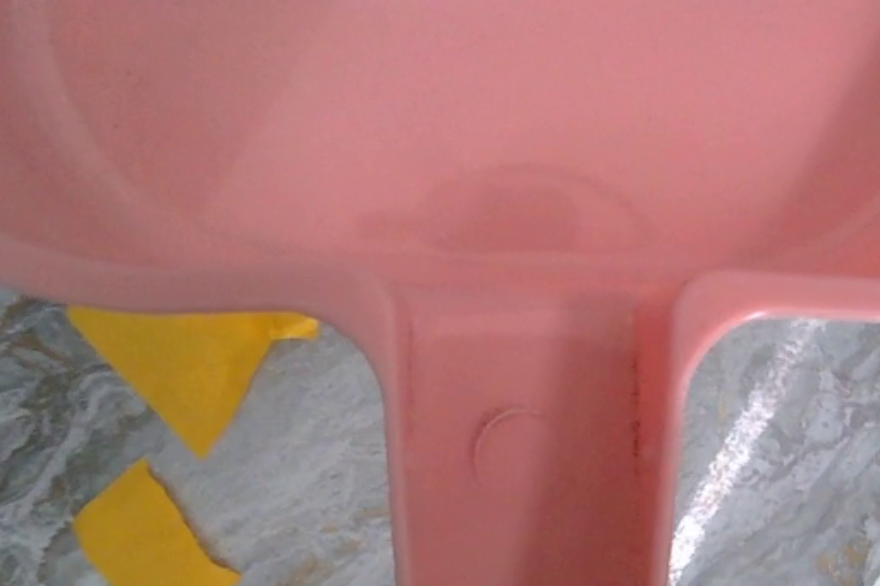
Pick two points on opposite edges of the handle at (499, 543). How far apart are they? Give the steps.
True size ≈ 2.3 cm
Endpoints: (396, 543), (667, 543)
Apparent size = 667 - 396 = 271 px
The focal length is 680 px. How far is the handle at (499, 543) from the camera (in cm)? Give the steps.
Distance from the camera = focal length * true size / apparent size = 680 * 2.3 / 271 = 5.8 cm
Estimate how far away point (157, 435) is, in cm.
23.2
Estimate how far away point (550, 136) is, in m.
0.090
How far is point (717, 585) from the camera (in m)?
0.249
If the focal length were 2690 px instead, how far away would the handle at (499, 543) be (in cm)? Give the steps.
Distance from the camera = focal length * true size / apparent size = 2690 * 2.3 / 271 = 22.8 cm
